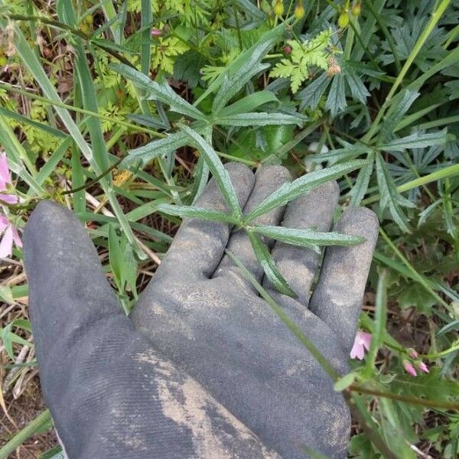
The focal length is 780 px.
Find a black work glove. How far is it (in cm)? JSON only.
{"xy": [199, 335], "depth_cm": 35.5}
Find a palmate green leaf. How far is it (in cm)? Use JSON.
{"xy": [303, 186], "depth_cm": 36.6}
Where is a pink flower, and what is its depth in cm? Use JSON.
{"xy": [360, 345], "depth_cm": 41.0}
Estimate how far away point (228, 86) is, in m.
0.370
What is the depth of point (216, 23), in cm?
42.2
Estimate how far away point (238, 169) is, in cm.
41.2
